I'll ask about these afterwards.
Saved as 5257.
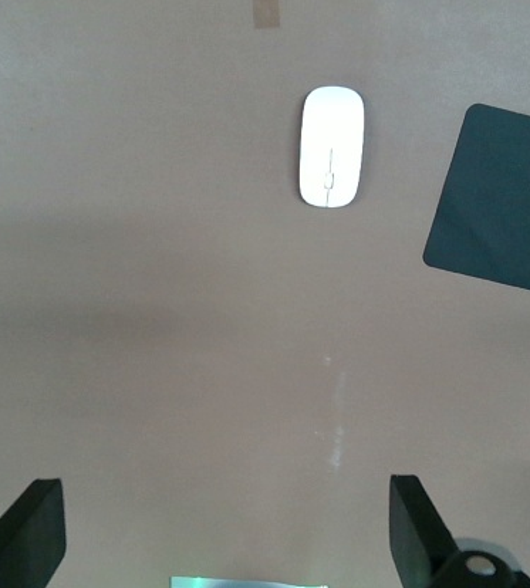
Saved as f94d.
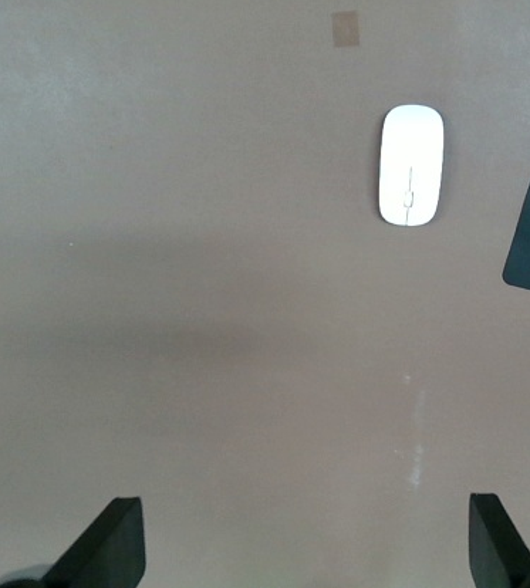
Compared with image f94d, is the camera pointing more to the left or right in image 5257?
Right
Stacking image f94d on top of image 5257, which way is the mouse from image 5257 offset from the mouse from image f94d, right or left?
Left
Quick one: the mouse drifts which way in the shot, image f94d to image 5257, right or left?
Left
